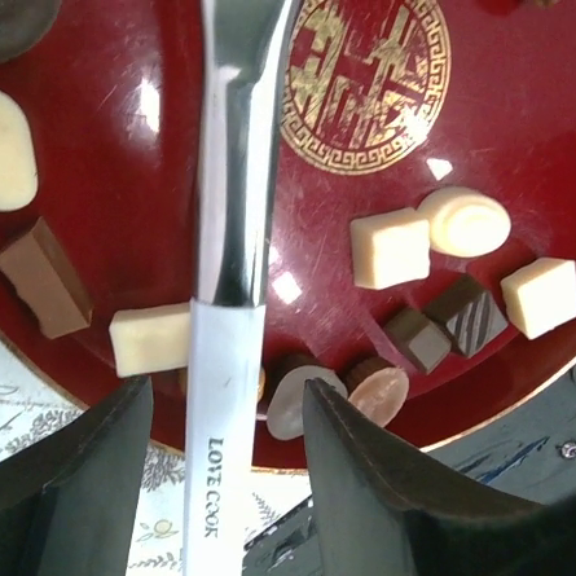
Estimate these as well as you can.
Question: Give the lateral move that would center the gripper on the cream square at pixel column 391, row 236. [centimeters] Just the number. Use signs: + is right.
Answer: 6.0

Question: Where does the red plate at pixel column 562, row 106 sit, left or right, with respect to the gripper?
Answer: right

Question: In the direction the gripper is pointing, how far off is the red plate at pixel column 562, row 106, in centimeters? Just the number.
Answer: 12.4

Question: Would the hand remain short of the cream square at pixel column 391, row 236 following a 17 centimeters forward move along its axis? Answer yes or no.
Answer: no

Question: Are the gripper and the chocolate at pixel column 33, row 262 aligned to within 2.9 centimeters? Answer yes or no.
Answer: no

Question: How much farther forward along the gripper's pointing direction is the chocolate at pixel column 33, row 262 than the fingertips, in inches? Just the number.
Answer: 1.7

